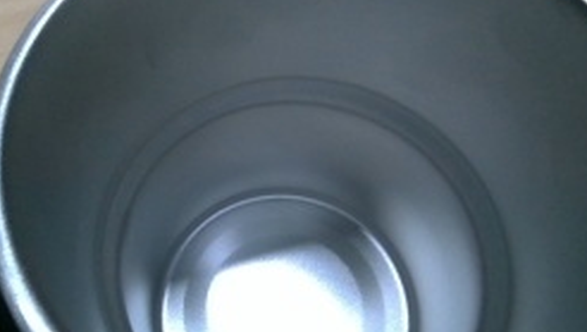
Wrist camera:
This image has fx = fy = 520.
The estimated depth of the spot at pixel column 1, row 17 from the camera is 0.192 meters.
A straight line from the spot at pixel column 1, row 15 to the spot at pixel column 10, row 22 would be 0.006 meters long.
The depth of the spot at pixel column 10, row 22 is 0.191 meters.
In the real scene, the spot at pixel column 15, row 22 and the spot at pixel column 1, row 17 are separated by 0.007 meters, point to point.
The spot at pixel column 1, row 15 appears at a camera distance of 0.192 meters.
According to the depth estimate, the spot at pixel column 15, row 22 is 0.191 meters from the camera.
